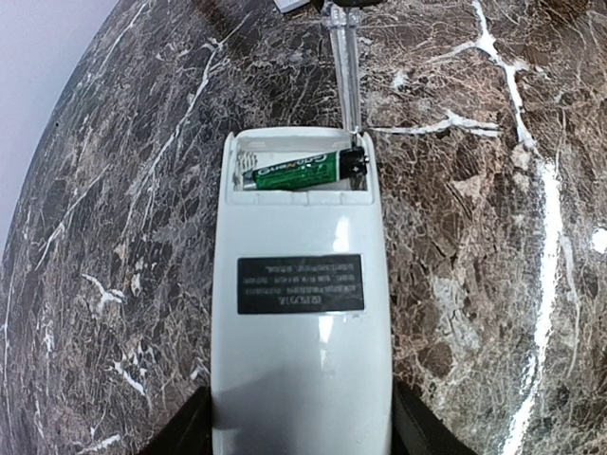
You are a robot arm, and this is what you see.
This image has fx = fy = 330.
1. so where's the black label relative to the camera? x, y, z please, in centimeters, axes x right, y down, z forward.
[0.4, 1.6, 9.3]
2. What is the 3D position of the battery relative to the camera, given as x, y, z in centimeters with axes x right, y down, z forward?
[1.1, -2.0, 10.7]
